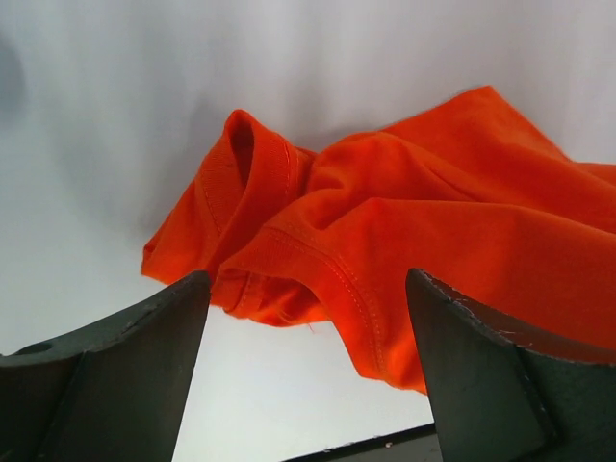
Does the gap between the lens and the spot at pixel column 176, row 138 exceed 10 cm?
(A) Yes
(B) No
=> (A)
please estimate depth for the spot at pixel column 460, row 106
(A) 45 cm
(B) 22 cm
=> (B)
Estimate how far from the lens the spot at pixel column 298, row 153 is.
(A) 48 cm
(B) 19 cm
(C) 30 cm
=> (B)
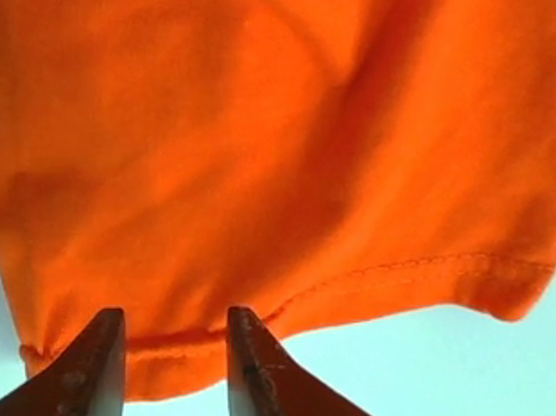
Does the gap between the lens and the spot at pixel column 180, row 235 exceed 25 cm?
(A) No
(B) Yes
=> (A)
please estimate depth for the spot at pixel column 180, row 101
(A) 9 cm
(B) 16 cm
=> (B)
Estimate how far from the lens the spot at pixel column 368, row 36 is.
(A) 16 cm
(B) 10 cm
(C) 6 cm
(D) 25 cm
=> (A)
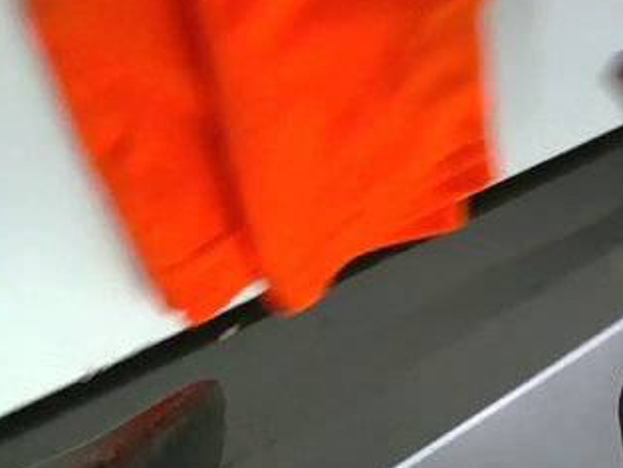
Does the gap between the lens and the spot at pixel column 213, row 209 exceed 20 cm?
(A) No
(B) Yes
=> (B)
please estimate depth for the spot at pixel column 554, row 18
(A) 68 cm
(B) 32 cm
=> (B)
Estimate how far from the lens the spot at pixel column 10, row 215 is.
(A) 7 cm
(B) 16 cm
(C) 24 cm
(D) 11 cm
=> (C)
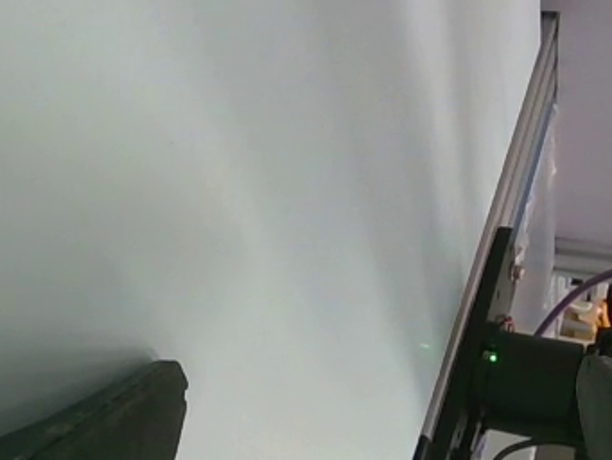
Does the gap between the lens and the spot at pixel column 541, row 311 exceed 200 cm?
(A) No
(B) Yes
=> (A)
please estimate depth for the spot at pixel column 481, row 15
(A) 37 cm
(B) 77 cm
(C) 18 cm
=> (A)
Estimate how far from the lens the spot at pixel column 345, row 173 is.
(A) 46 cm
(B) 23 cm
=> (B)
